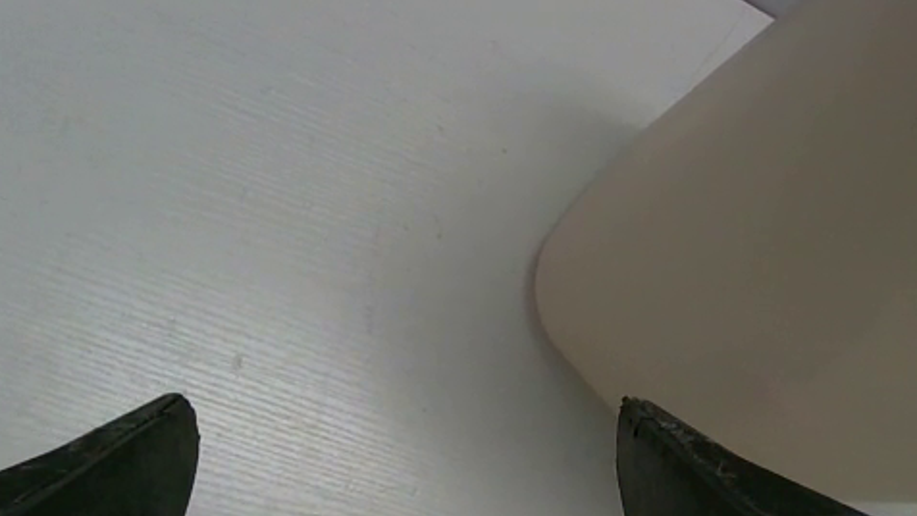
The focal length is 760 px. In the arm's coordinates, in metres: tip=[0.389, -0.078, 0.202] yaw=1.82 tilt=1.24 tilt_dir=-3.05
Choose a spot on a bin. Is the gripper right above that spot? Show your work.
Bin: pixel (831, 282)
Going straight down, the gripper lands at: (233, 497)
Offset right in the picture ≈ 0.155 m
Offset up in the picture ≈ 0.060 m
Picture right, in the arm's axes = (cos(yaw), sin(yaw)) = (cos(1.82), sin(1.82)) = (-0.247, 0.969)
Picture up, in the arm's axes = (-sin(yaw), cos(yaw)) = (-0.969, -0.247)
Move = offset right · picture right + offset up · picture up = 0.155 · (-0.247, 0.969) + 0.060 · (-0.969, -0.247) = (-0.096, 0.135) m
New position = tip + move = (0.389, -0.078) + (-0.096, 0.135) = (0.293, 0.057) m
Distance to move = √((-0.096)² + 0.135²) = 0.166 m
Lined up (within 0.02 m)? 0.166 ≥ 0.02, so no
